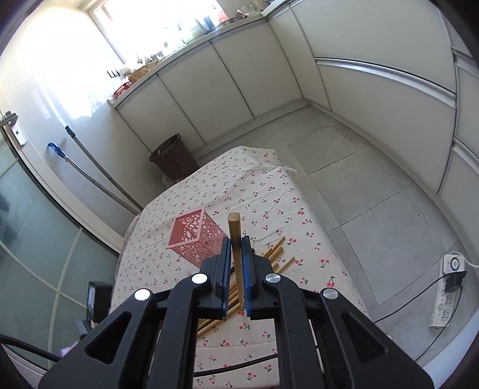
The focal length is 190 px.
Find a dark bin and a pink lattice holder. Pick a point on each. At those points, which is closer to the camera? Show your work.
Dark bin: at (172, 157), depth ≈ 105.9 cm
Pink lattice holder: at (190, 229), depth ≈ 37.0 cm
Compare the depths: 37.0 < 105.9
Closer to the camera: pink lattice holder
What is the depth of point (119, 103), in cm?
99.4
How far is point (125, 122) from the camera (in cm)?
109.4
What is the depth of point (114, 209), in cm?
75.5
